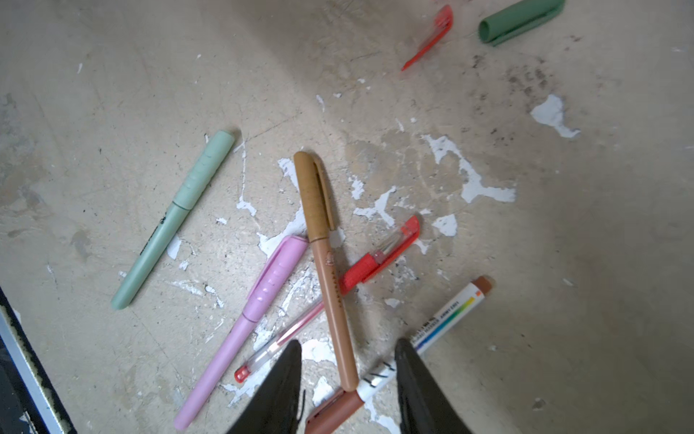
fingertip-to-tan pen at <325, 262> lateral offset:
Left: 0.5in.
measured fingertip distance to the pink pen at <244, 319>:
3.4in.
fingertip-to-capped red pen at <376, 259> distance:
2.6in.
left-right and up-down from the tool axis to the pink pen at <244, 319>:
Left: 2.6in, then down: 1.4in.
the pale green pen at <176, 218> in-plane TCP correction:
Left: 4.6in, then up: 0.5in.
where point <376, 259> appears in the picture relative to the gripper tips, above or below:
Above.
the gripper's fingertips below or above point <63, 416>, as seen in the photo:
Above.
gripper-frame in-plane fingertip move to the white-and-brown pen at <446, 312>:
Right: 2.3in, then down: 1.0in.
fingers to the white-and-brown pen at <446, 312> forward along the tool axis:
1.7in.
